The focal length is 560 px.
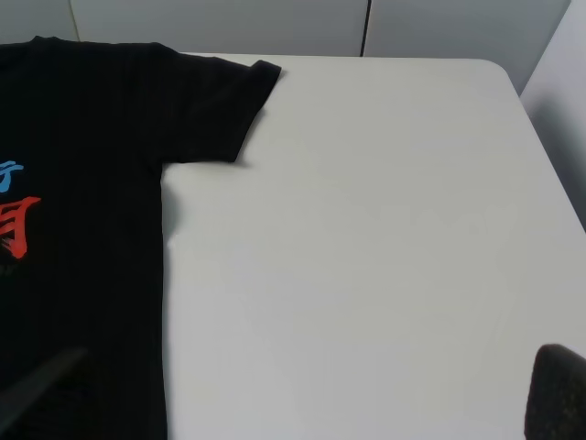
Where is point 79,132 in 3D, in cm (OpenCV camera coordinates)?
(-20.8, -8.5, 54.3)

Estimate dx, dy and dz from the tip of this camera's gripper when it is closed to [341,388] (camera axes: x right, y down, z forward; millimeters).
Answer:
(31, 92, 286)

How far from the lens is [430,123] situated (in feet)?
1.96

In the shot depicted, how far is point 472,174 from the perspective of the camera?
555mm

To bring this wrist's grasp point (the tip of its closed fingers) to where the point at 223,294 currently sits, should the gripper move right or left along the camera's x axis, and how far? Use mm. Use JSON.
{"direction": "left", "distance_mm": 60}

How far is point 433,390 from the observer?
0.41 meters

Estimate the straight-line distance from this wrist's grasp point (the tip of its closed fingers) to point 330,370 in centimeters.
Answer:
30.6

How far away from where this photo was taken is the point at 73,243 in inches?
18.21

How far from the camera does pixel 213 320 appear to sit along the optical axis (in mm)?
432

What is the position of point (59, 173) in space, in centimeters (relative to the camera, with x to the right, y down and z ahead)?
(-21.3, -4.3, 50.8)

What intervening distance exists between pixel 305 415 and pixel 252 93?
34.6 centimetres

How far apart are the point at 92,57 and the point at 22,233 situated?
0.24 meters

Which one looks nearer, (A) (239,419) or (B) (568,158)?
(A) (239,419)

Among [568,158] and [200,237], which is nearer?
[200,237]

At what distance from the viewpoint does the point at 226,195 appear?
1.676 ft

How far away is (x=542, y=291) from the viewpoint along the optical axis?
47.4 centimetres

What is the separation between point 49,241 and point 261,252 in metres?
0.17

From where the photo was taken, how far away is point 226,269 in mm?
461

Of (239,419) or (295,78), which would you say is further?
(295,78)

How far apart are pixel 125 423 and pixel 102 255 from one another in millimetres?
142

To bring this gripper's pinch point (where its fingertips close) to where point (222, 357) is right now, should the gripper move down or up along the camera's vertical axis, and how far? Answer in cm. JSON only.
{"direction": "down", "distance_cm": 7.1}

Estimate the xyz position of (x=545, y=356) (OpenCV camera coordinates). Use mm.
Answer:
(49, 26, 110)

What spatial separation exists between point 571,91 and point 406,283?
42.3 cm

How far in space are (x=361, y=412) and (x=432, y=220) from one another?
0.642ft

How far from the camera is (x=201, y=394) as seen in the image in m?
0.40
